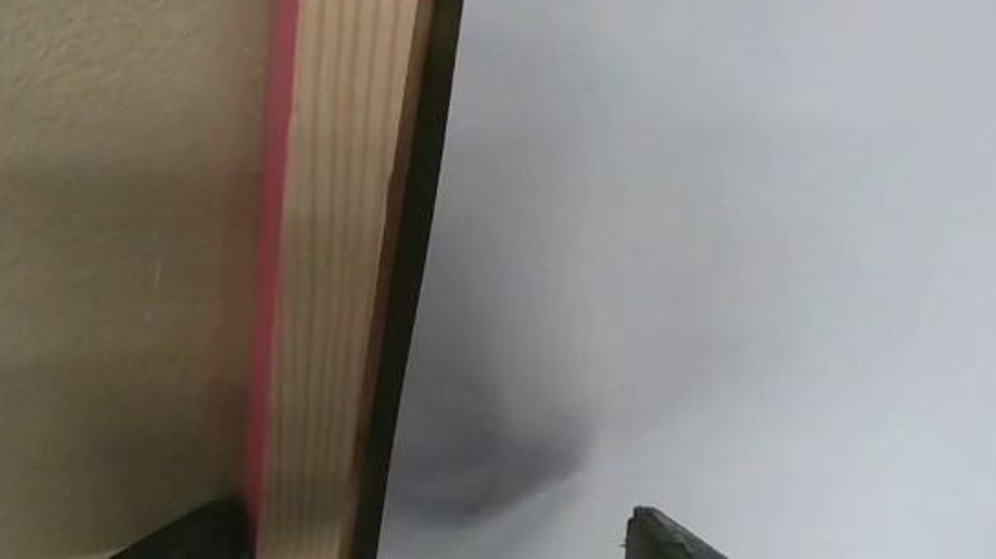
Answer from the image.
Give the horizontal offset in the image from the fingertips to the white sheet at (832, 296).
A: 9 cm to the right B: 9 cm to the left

A: 9 cm to the right

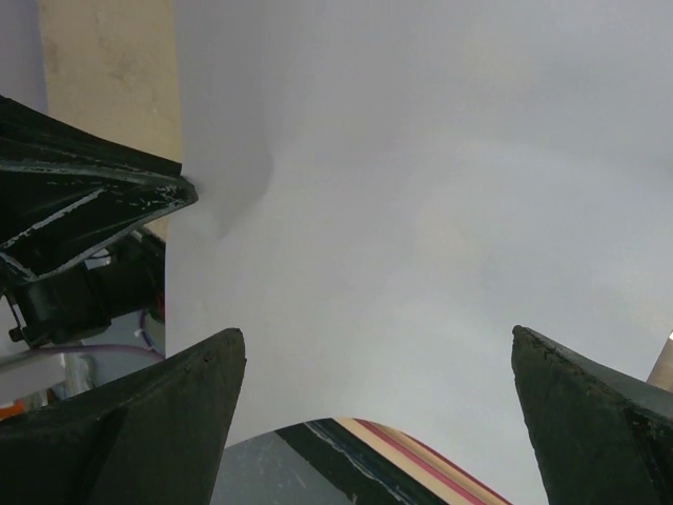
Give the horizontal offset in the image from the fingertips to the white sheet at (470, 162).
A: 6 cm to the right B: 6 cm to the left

A: 6 cm to the right

